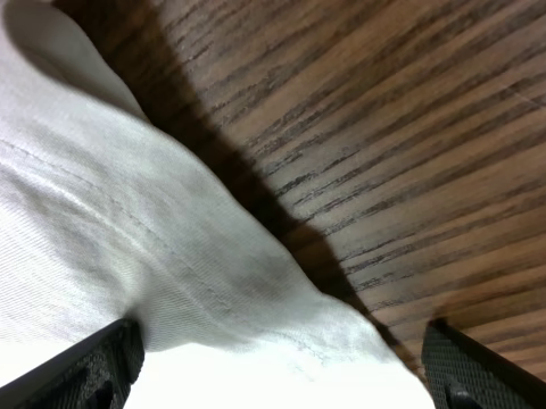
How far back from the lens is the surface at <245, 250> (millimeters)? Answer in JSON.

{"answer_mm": 78}

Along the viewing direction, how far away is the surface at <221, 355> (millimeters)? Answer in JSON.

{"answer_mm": 99}

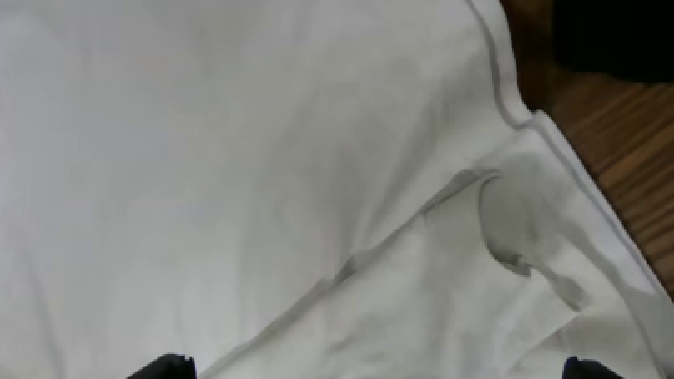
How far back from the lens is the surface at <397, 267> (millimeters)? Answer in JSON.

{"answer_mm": 209}

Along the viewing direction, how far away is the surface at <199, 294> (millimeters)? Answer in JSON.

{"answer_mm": 277}

